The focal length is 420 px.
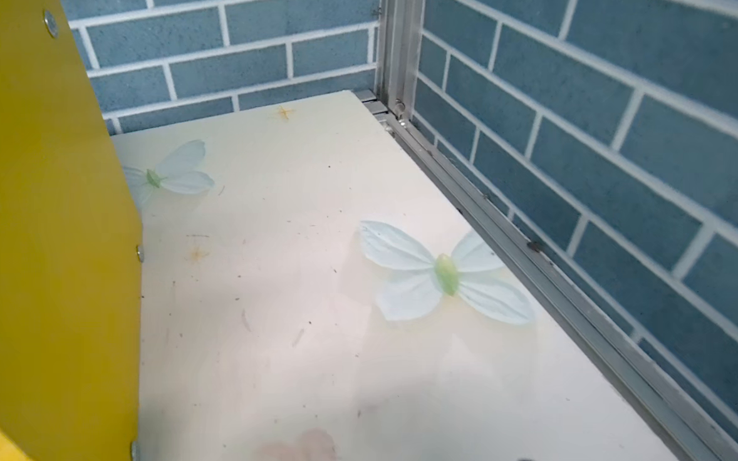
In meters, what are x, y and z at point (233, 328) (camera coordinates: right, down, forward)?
(-0.078, 0.053, 0.230)

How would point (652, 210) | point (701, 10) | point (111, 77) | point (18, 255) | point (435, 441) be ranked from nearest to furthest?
point (18, 255) → point (435, 441) → point (701, 10) → point (652, 210) → point (111, 77)

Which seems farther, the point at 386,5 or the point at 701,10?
the point at 386,5

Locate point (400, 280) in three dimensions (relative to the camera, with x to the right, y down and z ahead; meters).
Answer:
(0.017, 0.030, 0.269)

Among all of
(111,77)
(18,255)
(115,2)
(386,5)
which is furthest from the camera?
(386,5)

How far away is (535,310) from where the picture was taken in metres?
0.260

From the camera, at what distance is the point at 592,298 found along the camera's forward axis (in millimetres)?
334

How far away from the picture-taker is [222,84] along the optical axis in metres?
0.426

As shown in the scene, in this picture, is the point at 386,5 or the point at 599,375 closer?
the point at 599,375

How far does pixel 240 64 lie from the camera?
42.3 centimetres

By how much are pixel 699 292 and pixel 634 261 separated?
36mm

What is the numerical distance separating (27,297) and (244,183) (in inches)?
9.17

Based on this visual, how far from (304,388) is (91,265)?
114mm

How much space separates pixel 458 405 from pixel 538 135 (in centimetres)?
21.2

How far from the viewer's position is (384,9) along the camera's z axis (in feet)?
1.482

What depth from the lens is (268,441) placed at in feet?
0.614

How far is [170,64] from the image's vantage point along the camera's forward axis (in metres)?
0.393

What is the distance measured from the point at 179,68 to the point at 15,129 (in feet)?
1.028

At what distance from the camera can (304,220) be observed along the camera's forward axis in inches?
11.98

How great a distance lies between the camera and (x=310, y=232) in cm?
29.6

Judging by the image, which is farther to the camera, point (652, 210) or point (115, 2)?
point (115, 2)

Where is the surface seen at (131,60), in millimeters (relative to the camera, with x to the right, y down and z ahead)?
(-228, -152, 376)

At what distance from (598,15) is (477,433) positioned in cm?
23.3
